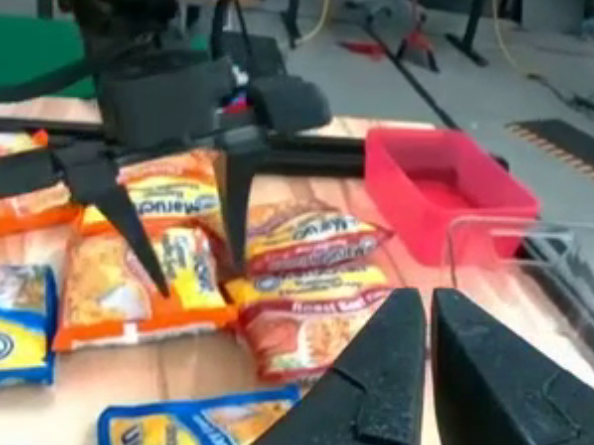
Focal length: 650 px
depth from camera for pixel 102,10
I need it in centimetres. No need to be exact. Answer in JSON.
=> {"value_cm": 34}
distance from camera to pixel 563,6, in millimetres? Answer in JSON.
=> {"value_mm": 5233}
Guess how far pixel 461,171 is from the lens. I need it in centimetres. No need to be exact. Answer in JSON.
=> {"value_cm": 74}
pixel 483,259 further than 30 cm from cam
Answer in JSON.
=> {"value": true}
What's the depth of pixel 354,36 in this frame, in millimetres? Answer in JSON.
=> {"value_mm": 4632}
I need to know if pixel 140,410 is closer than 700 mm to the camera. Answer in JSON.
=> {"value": true}
